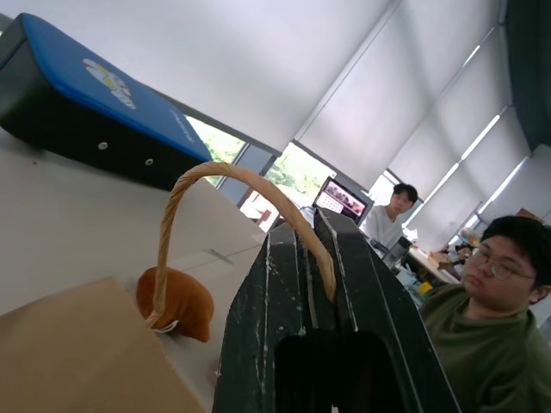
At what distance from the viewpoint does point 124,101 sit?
52.3 cm

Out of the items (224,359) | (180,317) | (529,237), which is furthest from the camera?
(529,237)

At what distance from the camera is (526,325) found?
850mm

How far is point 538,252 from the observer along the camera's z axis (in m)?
0.82

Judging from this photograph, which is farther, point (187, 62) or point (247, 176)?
point (187, 62)

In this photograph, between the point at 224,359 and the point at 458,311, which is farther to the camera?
the point at 458,311

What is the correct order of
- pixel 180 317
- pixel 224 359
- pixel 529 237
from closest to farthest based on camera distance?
pixel 224 359 < pixel 180 317 < pixel 529 237

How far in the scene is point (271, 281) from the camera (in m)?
0.07

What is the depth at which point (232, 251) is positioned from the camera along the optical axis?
633 millimetres

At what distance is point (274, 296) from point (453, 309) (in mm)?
1051

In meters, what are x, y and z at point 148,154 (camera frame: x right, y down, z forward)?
(-0.208, -0.088, 0.559)

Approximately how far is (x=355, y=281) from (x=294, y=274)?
0.038 feet

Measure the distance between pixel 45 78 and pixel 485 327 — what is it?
105.8cm

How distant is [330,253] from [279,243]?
0.01 metres

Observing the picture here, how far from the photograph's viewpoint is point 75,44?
0.53 meters

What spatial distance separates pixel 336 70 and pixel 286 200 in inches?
70.33

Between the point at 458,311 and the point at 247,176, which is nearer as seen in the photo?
the point at 247,176

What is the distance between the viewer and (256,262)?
72 mm

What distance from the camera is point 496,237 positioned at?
33.85 inches

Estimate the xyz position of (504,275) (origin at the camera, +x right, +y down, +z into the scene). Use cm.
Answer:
(57.6, 17.0, 84.3)

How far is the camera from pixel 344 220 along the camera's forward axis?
0.277 ft

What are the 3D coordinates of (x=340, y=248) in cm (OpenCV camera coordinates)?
(1.4, 0.8, 7.1)
